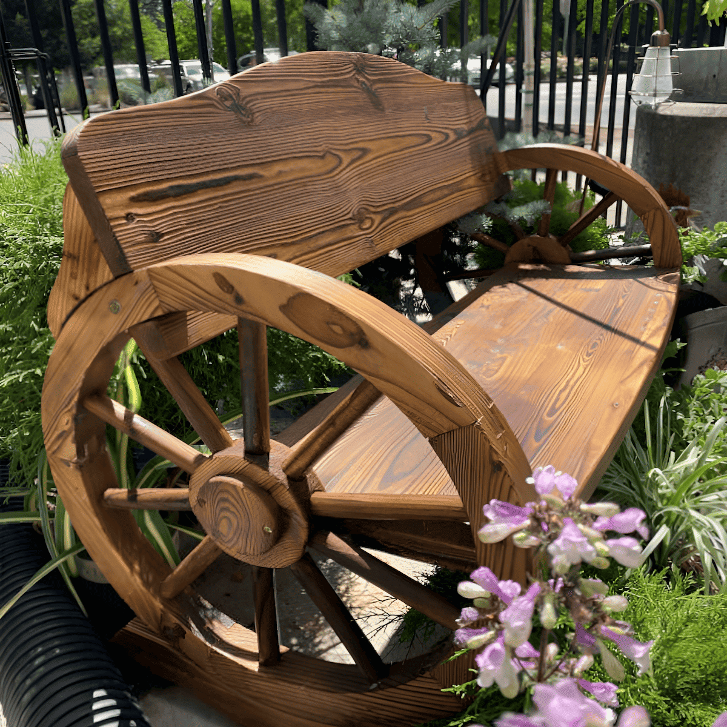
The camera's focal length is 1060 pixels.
Prompt: If you measured the hanging lantern with a tape, what would you get along its longest side? Roughly is fine. Use a full sentence.
Response: At its longest, the hanging lantern measures roughly 0.2 m.

